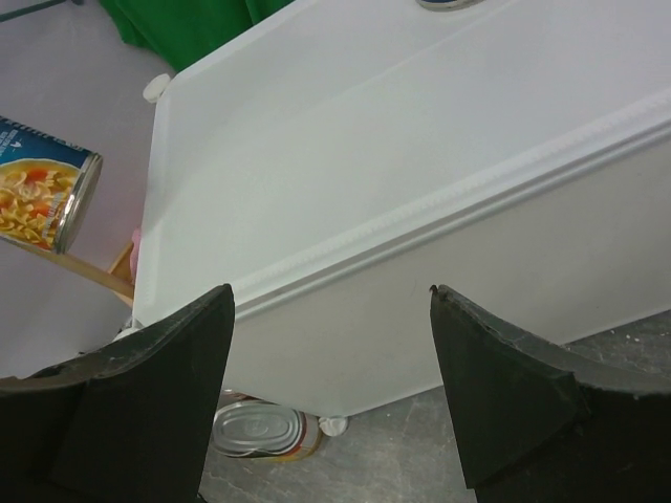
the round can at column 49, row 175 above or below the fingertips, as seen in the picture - above
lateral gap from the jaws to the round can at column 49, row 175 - 19 centimetres to the left
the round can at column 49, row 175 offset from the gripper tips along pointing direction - 14 centimetres
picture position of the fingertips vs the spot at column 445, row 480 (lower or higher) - higher
